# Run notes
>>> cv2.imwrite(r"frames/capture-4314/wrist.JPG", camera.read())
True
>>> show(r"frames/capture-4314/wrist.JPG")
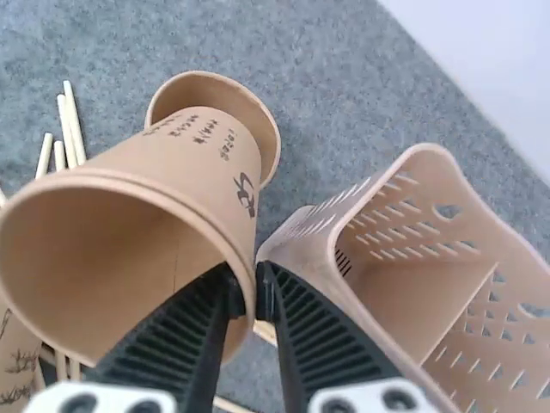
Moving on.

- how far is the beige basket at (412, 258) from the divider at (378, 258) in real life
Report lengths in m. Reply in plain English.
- Measured in 3D, the distance from the divider at (378, 258) to the beige basket at (412, 258) is 0.040 m.
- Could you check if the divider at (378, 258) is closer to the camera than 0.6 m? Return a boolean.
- True
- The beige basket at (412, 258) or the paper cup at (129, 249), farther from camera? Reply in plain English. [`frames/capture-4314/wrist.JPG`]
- Comparing the paper cup at (129, 249) and the beige basket at (412, 258), the more distant object is the beige basket.
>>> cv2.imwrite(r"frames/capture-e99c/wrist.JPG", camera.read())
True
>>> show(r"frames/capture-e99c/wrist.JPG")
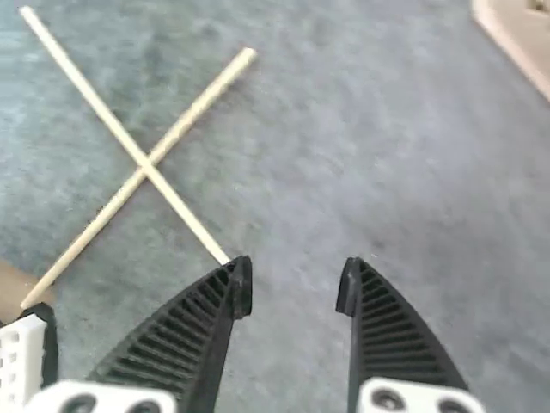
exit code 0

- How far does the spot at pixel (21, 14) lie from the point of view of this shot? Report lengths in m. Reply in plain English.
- The spot at pixel (21, 14) appears at a camera distance of 0.219 m.
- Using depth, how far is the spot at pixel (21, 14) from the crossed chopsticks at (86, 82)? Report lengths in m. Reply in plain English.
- The crossed chopsticks at (86, 82) lie at a distance from the spot at pixel (21, 14) of about 0.056 m.
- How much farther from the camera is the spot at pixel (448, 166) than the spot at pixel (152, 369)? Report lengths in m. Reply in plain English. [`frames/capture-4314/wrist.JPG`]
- Seen from the camera, the spot at pixel (448, 166) lies further off than the spot at pixel (152, 369) by about 0.092 m.
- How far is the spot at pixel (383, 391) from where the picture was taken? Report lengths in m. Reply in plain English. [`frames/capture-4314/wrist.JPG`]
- The distance from the camera to the spot at pixel (383, 391) comes out to 0.075 m.
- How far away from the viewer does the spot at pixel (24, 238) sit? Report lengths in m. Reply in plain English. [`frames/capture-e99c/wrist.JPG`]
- From where the picture was taken, the spot at pixel (24, 238) is about 0.220 m away.
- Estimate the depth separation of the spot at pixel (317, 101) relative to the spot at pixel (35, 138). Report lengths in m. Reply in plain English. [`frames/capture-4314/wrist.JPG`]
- With the spot at pixel (35, 138) set to zero depth, the spot at pixel (317, 101) sits at 0.063 m.
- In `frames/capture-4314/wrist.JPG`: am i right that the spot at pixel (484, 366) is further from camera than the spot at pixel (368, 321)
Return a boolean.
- True
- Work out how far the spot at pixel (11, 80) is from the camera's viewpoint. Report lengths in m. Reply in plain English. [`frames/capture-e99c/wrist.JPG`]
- The image puts the spot at pixel (11, 80) at a depth of 0.219 m.
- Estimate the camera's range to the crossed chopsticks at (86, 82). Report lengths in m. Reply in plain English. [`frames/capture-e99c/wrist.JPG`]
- Seen from the camera, the crossed chopsticks at (86, 82) lie at a depth of 0.218 m.
